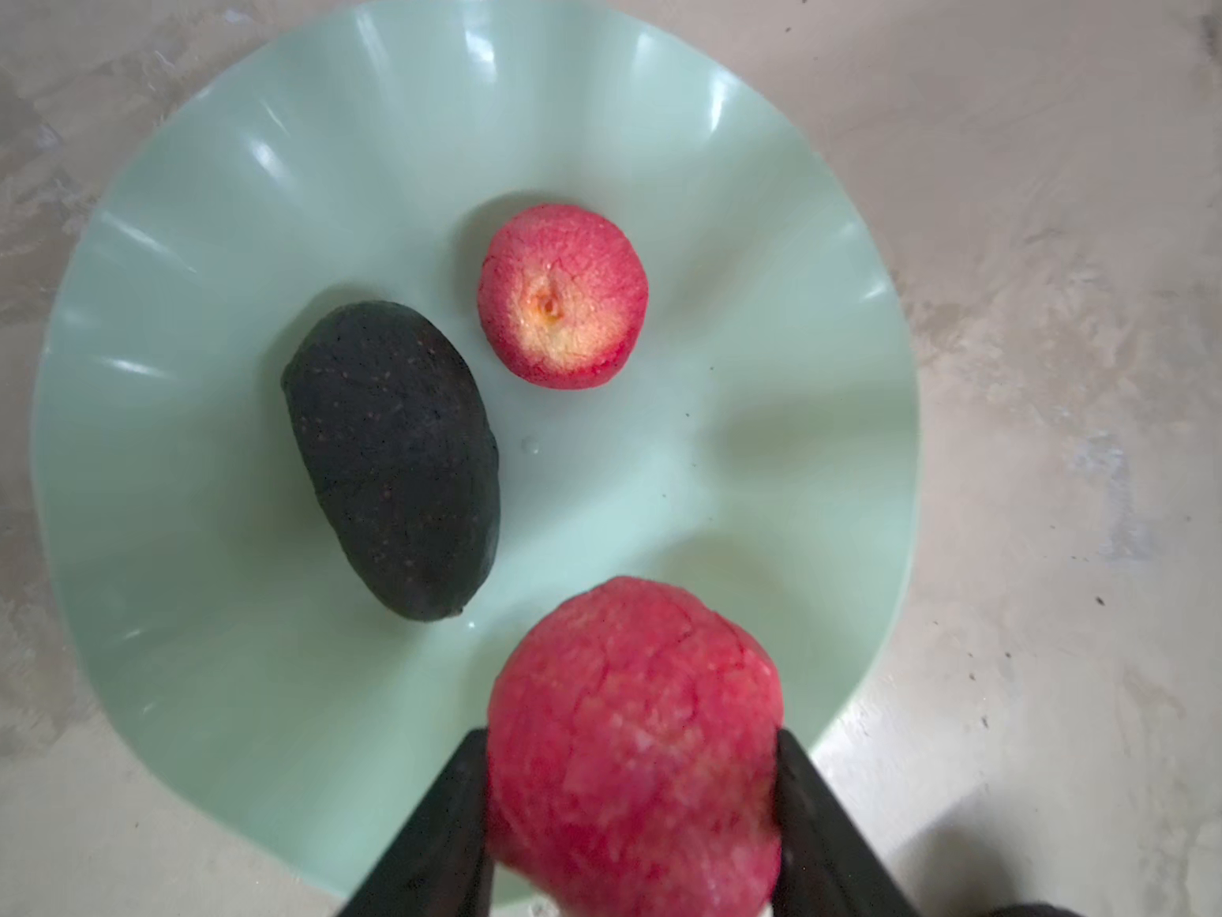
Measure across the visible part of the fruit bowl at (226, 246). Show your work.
True span ≈ 22.8 cm
Opposite edges: (44, 544), (892, 282)
Apparent span = √((892 - 44)² + (544 - 282)²) = 888 px
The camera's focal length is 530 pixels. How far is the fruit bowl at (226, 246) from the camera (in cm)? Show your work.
Distance = focal length × true span / apparent span = 530 × 22.8 / 888 = 13.6 cm
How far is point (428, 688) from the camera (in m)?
0.166
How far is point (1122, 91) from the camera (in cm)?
25.4
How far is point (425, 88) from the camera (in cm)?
15.5
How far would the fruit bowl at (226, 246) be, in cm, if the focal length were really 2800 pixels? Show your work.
Distance = focal length × true span / apparent span = 2800 × 22.8 / 888 = 71.9 cm
